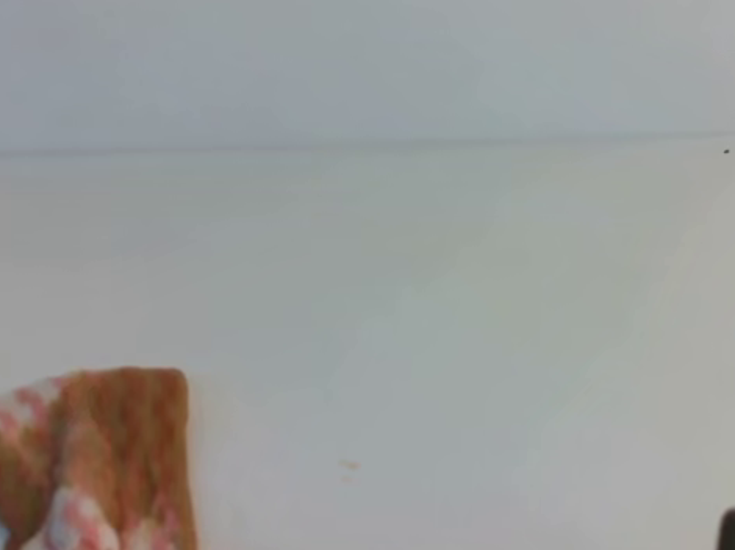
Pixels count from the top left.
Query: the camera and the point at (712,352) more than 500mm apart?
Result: nope
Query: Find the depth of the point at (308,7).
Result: Estimated at 549mm.
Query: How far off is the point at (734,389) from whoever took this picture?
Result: Approximately 394mm.
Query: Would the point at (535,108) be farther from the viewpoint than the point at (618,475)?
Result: yep
